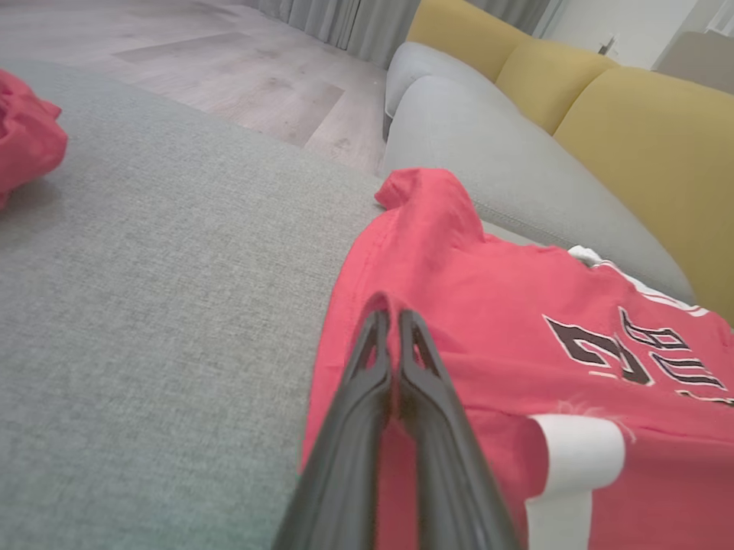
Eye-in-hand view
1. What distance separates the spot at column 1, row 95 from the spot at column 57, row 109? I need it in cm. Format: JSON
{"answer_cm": 4.8}
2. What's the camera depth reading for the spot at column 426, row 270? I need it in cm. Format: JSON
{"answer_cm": 21.7}
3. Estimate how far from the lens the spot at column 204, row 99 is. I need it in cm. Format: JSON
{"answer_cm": 131.2}
